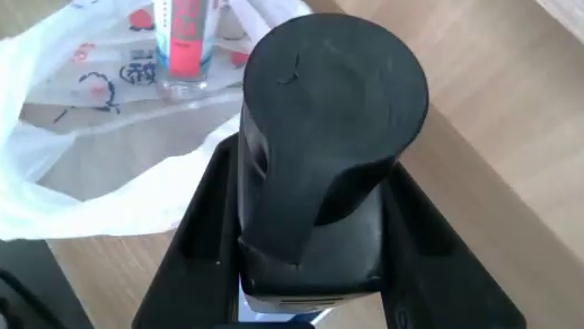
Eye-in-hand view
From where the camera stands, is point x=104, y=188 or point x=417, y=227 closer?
Point x=417, y=227

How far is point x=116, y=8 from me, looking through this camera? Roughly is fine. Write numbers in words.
Thirteen inches

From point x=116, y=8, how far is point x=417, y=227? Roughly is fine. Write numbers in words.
Fourteen inches

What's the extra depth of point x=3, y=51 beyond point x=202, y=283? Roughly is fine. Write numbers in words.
Eight inches

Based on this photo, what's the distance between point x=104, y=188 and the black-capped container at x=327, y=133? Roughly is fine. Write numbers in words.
Fourteen inches

